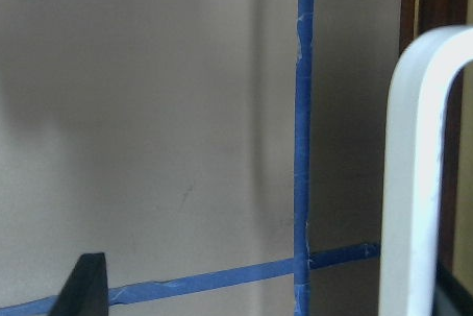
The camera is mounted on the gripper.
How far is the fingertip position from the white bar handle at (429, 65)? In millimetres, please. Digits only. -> 85
